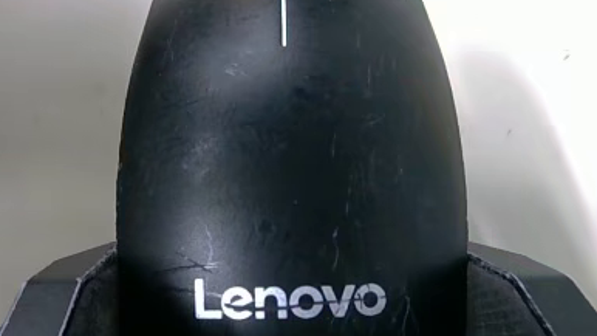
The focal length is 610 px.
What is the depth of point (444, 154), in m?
0.09
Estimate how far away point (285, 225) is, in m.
0.08
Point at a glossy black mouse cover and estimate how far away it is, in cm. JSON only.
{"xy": [294, 231], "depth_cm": 8.2}
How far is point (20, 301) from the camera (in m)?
0.07
